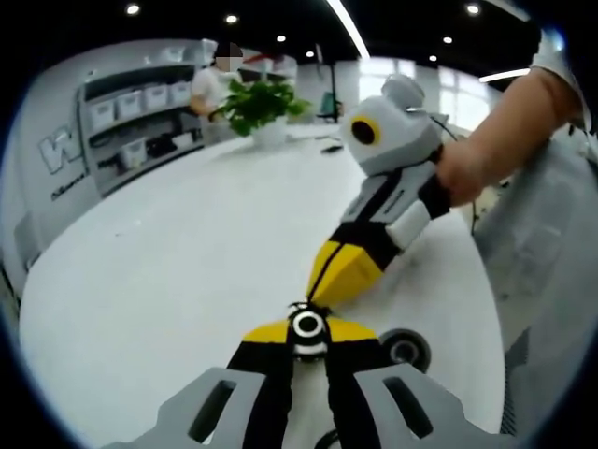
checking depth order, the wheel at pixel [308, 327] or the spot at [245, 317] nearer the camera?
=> The wheel at pixel [308, 327]
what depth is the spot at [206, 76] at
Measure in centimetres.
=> 100.0 centimetres
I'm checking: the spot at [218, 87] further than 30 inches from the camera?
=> Yes
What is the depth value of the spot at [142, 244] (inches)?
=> 9.5 inches
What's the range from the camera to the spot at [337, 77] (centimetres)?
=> 400.0 centimetres
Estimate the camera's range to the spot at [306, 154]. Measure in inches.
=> 23.7 inches
